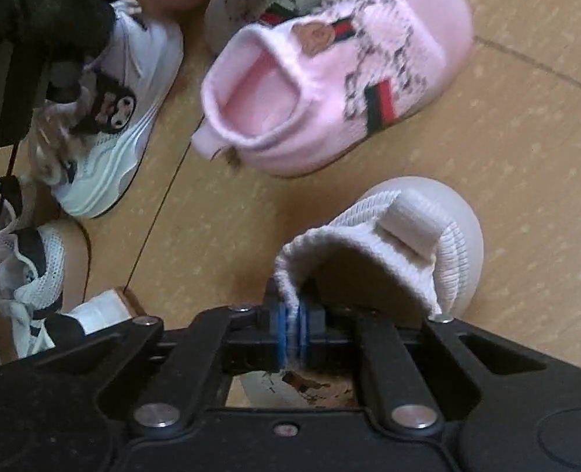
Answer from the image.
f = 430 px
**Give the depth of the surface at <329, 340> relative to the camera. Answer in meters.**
The surface at <329, 340> lies at roughly 0.097 m from the camera.

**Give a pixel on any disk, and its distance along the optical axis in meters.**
No disk in view, so I can't say.

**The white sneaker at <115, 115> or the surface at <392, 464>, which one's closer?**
For the surface at <392, 464> versus the white sneaker at <115, 115>, closer to the camera is the surface at <392, 464>.

